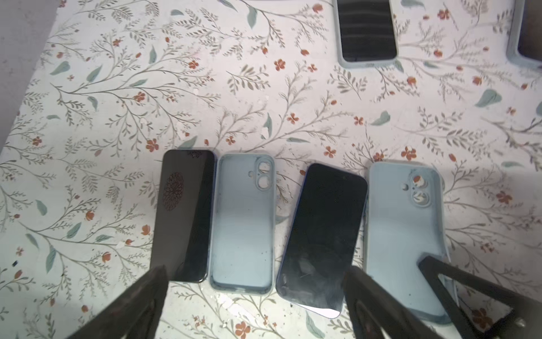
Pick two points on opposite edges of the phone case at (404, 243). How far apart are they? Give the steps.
Actual size ≈ 8.7 cm
Edge pixels: (363, 243), (445, 243)
Apparent size = 445 - 363 = 82 px
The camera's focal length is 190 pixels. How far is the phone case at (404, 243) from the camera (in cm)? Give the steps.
Depth = focal length * actual size / apparent size = 190 * 8.7 / 82 = 20.2 cm
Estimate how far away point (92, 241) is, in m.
0.241
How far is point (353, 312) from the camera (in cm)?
9.2
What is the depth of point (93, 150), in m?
0.268
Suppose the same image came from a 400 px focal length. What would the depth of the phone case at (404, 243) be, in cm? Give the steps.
Depth = focal length * actual size / apparent size = 400 * 8.7 / 82 = 42.4 cm
